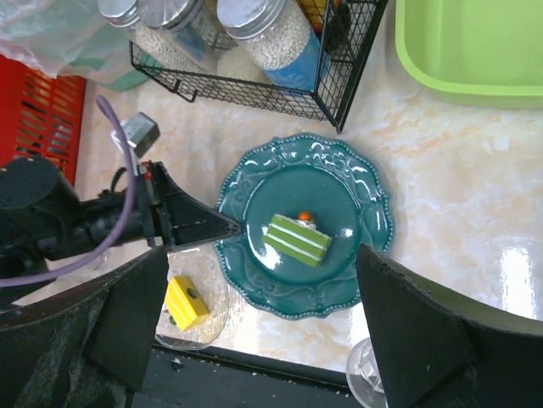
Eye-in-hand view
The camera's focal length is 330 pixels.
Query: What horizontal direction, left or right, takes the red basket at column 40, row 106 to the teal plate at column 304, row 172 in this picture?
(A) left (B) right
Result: (B)
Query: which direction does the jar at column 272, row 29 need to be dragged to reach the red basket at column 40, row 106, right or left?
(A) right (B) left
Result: (B)
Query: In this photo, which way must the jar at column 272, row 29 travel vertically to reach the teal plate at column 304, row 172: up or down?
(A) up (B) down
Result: (B)
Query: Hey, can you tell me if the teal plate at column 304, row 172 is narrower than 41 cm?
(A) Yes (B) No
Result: (A)
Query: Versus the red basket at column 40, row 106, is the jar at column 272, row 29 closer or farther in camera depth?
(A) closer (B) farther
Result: (A)
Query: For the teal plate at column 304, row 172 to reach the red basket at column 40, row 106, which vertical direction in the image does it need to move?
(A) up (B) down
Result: (A)
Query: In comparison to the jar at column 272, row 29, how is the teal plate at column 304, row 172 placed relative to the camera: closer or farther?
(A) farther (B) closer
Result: (A)
